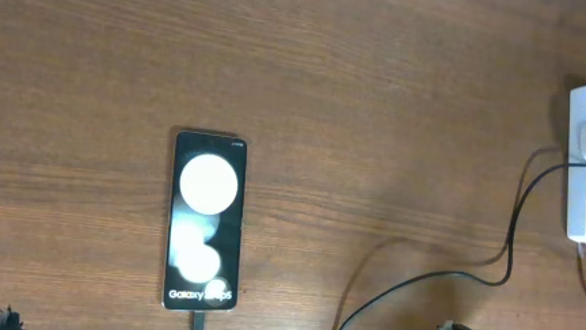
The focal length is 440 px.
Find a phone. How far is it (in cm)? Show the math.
Pixel: (209, 174)
Edges: (199, 310), (212, 134)
Apparent size = √((212 − 199)² + (310 − 134)²) = 176 px
Physical size ≈ 16.5 cm
Distance from the camera = focal length × physical size / apparent size = 440 × 16.5 / 176 = 41.2 cm
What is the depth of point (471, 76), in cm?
54.0
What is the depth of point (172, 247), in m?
0.404
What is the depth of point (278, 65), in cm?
45.8
